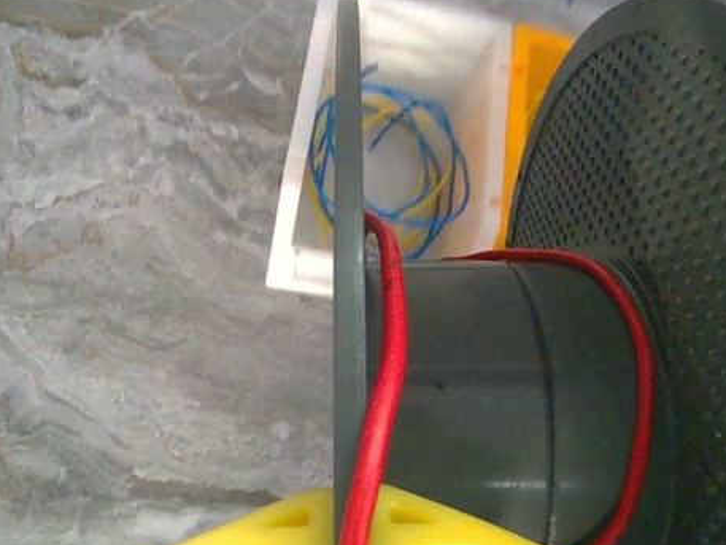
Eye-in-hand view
Measured from the camera, the white bin at x=483, y=94 is 15.4 inches away.
Taking depth into account, the white bin at x=483, y=94 and the spot at x=13, y=417 are 13.2 inches apart.
Of the two, the spot at x=69, y=297 and the spot at x=515, y=351, the farther is the spot at x=69, y=297.
Looking at the spot at x=81, y=208 and the spot at x=525, y=496, the camera sits closer to the spot at x=525, y=496.
The spot at x=278, y=228 lies at a distance from the spot at x=305, y=506 of about 10.6 inches.
The spot at x=525, y=496 and the spot at x=69, y=297 sit about 12.7 inches from each other.
